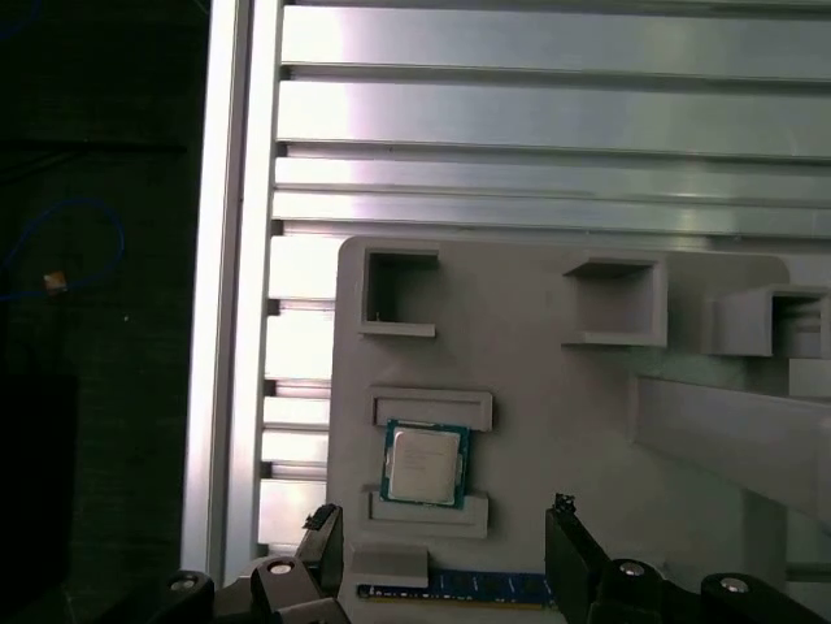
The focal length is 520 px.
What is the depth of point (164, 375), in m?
1.12
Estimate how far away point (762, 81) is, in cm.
25.8
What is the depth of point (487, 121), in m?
0.26
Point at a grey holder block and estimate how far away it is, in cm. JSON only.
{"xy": [460, 408], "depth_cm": 23.6}
